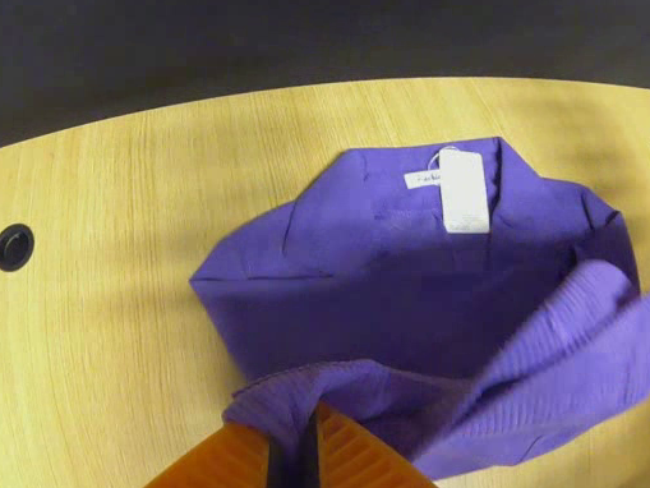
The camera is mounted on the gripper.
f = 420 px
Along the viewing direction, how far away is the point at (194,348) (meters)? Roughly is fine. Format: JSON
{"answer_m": 0.33}
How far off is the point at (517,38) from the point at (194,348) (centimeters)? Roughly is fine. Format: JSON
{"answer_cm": 48}
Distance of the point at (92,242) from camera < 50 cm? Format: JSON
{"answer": true}
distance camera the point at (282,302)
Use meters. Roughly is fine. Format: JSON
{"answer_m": 0.35}
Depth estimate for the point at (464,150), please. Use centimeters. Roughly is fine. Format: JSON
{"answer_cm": 42}
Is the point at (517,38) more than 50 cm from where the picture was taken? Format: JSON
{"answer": false}
